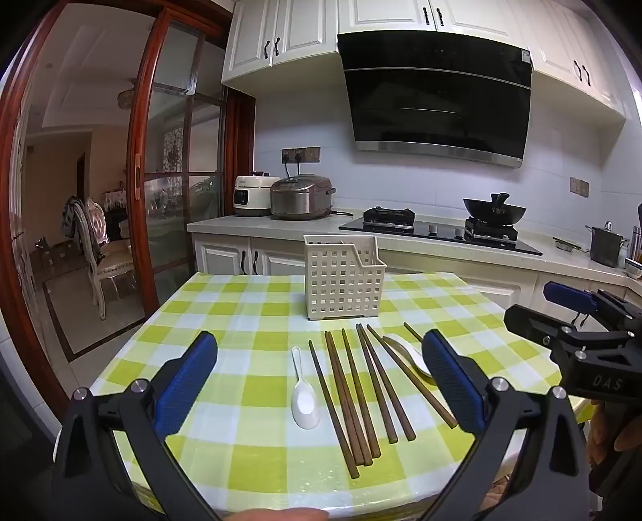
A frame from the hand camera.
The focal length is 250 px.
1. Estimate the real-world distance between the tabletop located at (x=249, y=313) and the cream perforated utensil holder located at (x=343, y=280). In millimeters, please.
201
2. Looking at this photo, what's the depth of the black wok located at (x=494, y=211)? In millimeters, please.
761
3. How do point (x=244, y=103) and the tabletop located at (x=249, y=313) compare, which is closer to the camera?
tabletop located at (x=249, y=313)
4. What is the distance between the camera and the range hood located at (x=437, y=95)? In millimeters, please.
840
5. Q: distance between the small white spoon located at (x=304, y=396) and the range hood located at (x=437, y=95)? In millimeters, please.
1216
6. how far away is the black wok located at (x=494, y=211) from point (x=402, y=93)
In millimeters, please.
662
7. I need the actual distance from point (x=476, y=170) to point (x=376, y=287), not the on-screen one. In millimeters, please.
1098
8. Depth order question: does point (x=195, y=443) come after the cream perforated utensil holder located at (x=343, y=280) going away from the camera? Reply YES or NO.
NO
